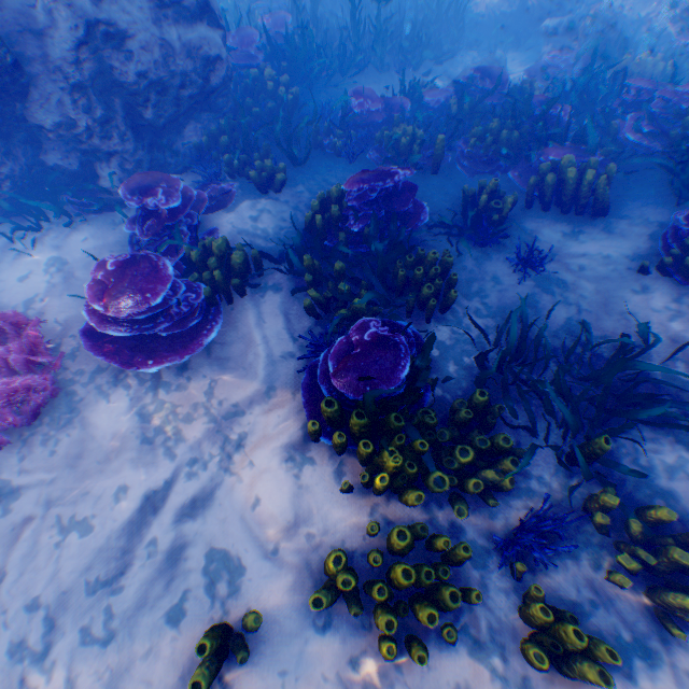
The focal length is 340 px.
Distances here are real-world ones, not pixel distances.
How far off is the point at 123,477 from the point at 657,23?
17.3 meters

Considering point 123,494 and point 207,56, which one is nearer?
point 123,494

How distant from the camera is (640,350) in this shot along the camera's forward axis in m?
3.81

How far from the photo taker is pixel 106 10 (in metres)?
4.87

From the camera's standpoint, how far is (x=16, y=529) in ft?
11.1

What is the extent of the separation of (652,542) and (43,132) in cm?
932

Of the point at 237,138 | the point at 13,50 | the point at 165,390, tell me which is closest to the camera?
the point at 165,390

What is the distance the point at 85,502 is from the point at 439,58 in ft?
43.1

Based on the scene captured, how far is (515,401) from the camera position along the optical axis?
413cm

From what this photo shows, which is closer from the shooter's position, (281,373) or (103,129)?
(281,373)

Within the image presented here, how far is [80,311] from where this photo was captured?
491 cm

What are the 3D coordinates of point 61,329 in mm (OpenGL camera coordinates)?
(-3877, 199, -4727)

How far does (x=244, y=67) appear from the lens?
7.89m

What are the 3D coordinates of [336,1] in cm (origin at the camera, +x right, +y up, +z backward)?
(-28, 1179, -1184)

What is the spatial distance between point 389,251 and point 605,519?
3823 millimetres

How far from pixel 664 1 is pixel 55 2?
15280 mm

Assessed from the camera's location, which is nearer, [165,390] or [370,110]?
[165,390]

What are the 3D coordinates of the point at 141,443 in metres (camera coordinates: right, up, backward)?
(-2.27, -1.10, -3.85)

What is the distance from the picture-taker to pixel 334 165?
23.4 ft

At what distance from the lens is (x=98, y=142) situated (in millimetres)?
5586

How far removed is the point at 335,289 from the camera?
4879 mm

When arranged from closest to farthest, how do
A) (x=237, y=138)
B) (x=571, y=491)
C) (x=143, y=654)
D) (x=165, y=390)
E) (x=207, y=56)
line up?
(x=143, y=654), (x=571, y=491), (x=165, y=390), (x=207, y=56), (x=237, y=138)

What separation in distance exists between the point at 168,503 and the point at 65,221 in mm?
5507
